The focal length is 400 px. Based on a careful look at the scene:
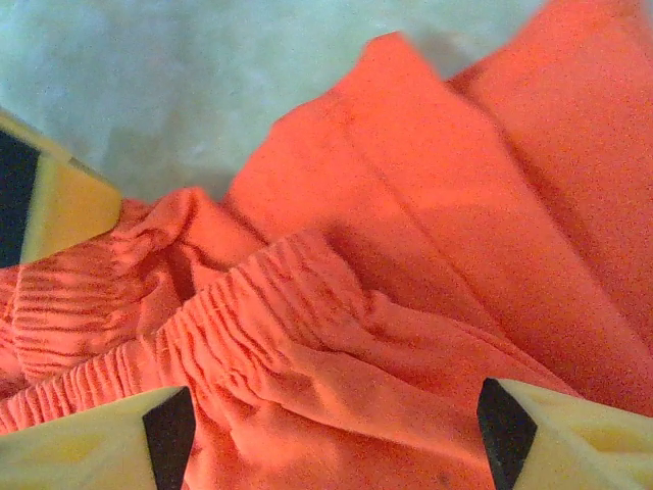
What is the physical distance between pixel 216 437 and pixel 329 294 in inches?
2.13

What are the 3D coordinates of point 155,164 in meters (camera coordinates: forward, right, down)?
(0.176, -0.077, -0.036)

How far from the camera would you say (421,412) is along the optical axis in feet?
0.329

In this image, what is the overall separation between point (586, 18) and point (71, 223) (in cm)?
17.4

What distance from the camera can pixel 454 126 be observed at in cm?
12.4

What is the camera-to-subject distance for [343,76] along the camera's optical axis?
0.155 m

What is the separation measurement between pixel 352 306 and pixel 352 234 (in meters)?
0.029

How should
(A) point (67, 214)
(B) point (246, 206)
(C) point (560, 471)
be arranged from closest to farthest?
(C) point (560, 471), (A) point (67, 214), (B) point (246, 206)

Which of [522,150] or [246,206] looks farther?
[246,206]

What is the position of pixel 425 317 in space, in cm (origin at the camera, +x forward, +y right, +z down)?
(11.4, 2.8, 2.1)

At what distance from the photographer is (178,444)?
8.6 centimetres

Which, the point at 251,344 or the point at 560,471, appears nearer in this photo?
the point at 560,471

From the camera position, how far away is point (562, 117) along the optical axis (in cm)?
11.9

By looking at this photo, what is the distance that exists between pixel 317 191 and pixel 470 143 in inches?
2.03

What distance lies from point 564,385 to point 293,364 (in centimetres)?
7.9

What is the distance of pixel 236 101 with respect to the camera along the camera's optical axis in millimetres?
166

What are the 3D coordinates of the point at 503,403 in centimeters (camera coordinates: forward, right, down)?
(8.3, 3.7, 3.3)

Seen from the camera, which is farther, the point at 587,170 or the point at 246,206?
the point at 246,206

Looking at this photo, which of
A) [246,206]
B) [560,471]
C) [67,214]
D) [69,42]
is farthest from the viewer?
[69,42]

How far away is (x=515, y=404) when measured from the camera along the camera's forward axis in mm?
78

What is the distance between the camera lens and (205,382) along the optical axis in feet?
0.388

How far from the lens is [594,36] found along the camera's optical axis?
0.119 m
